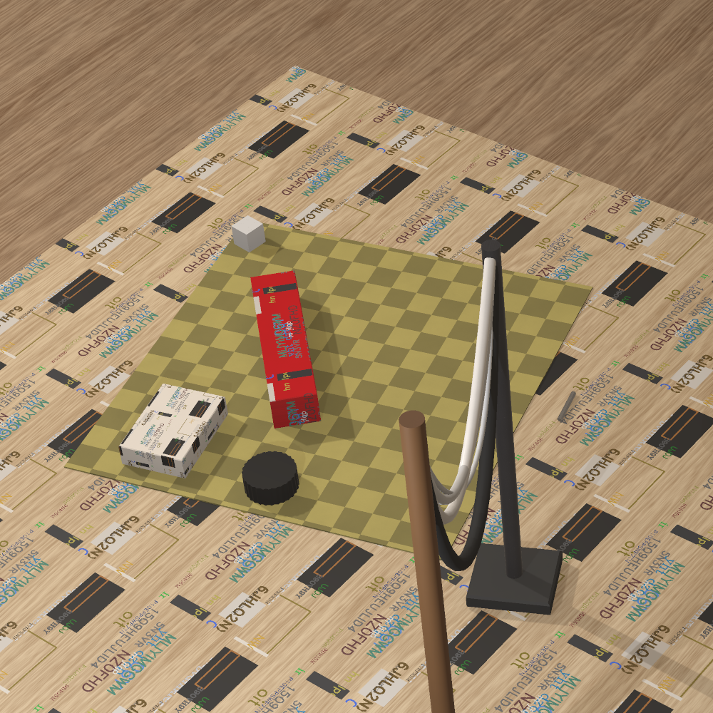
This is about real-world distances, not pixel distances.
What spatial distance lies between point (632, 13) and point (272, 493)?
2008mm

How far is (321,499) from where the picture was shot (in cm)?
211.2

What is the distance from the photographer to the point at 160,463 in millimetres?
2151

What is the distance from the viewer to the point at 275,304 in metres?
2.279

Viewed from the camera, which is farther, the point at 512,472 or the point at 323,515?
the point at 323,515

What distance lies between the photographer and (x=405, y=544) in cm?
205.7

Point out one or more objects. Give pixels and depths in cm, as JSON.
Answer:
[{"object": "cap", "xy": [270, 478], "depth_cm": 211.0}, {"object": "box", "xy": [285, 350], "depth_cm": 222.4}]

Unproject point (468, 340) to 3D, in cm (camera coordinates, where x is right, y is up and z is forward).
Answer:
(11.1, 1.6, 226.5)

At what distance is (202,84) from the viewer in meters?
3.858

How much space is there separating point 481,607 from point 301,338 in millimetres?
380

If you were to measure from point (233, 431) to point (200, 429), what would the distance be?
1.67 inches

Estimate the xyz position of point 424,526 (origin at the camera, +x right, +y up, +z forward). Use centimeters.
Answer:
(4.7, -11.8, 157.6)

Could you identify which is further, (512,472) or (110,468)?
(110,468)

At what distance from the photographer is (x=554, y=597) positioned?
198.9 cm

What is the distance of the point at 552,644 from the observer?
6.400 ft

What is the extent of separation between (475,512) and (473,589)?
202 millimetres

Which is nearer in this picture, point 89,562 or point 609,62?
point 89,562

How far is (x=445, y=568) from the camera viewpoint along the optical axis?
2.031 meters
